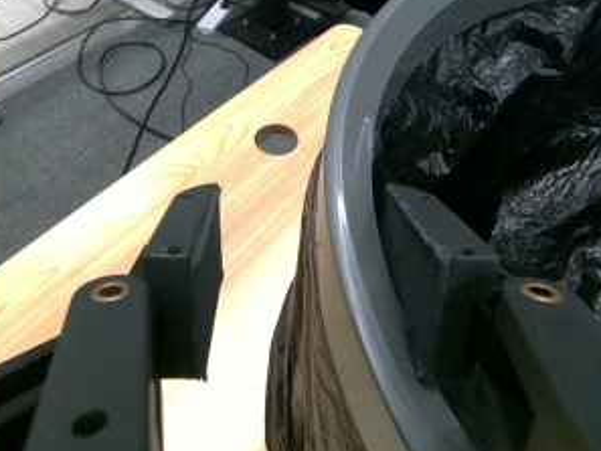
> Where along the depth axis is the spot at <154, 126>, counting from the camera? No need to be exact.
Approximately 136 cm.
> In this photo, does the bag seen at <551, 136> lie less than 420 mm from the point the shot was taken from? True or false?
True.
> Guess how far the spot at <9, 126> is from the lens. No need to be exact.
Approximately 132 cm.
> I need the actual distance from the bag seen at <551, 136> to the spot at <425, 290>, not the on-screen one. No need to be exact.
Approximately 17 cm.
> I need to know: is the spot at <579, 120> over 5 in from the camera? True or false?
True.
